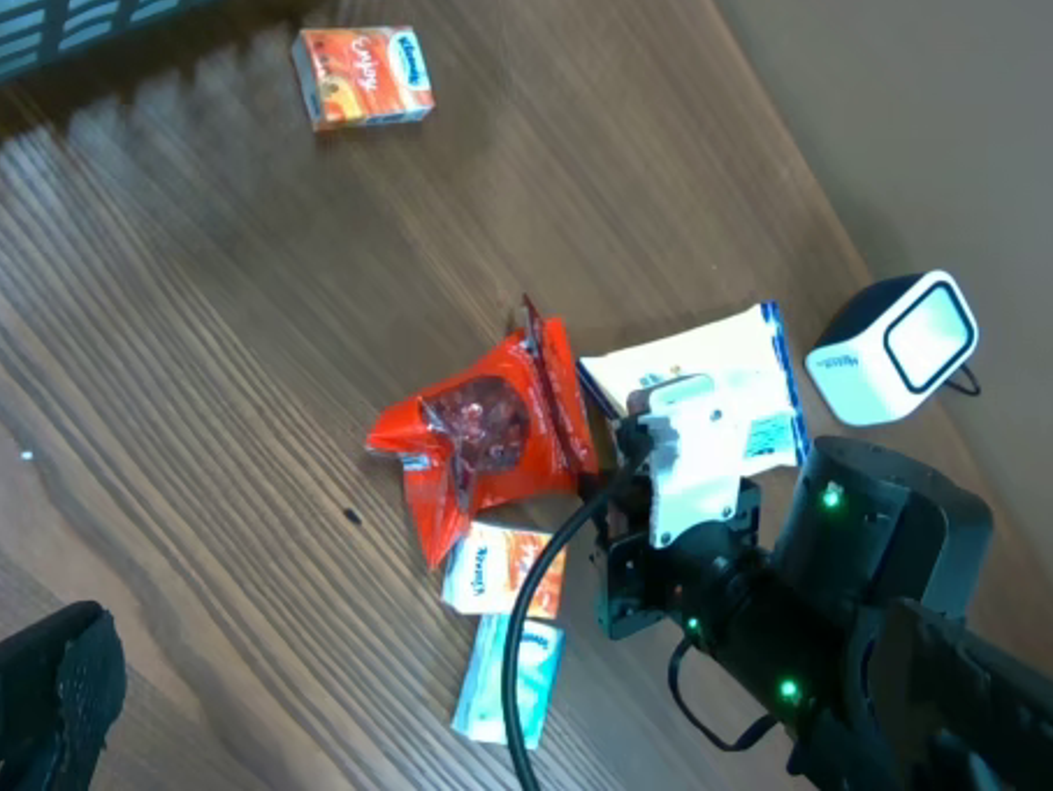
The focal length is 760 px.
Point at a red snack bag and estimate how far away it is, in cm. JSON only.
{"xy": [488, 432], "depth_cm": 43.6}
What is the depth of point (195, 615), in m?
0.39
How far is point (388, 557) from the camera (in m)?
0.45
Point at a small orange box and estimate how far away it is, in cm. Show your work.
Pixel: (360, 63)
Endpoints: (300, 81), (424, 70)
Apparent size = √((424 - 300)² + (81 - 70)²) = 124 px
Actual size ≈ 7.5 cm
Depth = focal length · actual size / apparent size = 760 · 7.5 / 124 = 46.0 cm
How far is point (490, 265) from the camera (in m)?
0.50
